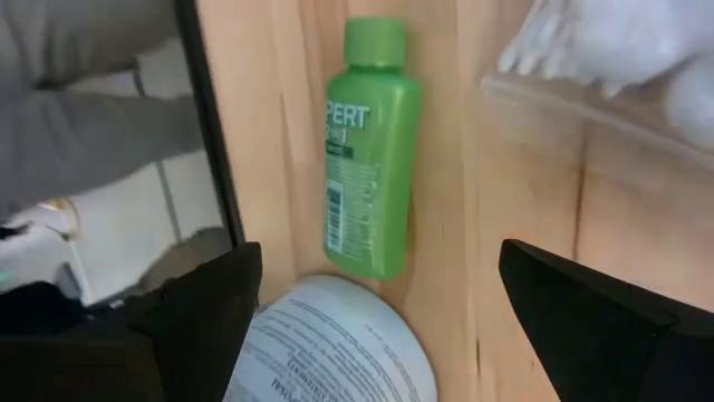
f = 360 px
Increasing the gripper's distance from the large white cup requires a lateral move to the right.
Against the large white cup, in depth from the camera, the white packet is closer.
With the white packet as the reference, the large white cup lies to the left in the picture.
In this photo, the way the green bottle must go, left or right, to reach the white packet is right.
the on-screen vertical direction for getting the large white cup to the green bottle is up
